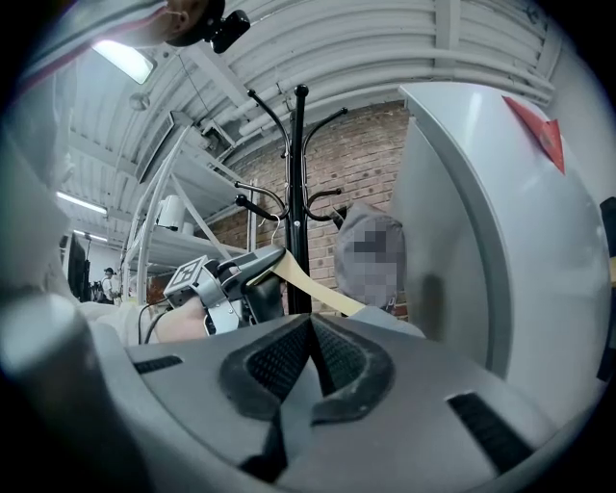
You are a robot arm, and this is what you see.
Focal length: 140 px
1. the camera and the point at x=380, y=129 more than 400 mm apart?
Yes
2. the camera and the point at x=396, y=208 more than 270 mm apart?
Yes
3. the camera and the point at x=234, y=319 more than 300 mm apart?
No
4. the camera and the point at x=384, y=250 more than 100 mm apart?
Yes
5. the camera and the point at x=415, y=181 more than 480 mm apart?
No
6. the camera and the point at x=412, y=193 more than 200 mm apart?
Yes
